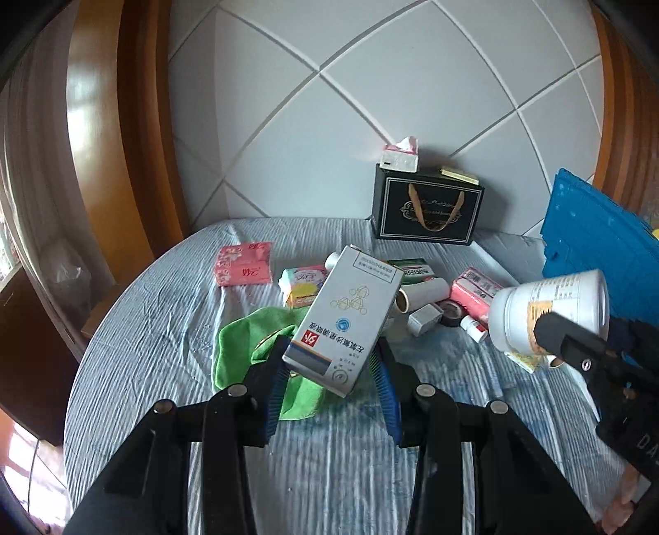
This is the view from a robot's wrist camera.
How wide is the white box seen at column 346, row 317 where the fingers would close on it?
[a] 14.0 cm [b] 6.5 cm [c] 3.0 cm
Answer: c
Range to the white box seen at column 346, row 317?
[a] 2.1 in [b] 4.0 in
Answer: b
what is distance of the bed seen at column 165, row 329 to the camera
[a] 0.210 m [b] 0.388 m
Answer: b
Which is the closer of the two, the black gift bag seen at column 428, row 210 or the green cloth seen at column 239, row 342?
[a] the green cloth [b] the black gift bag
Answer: a
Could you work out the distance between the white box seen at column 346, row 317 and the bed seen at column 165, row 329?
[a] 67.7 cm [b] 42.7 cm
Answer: b
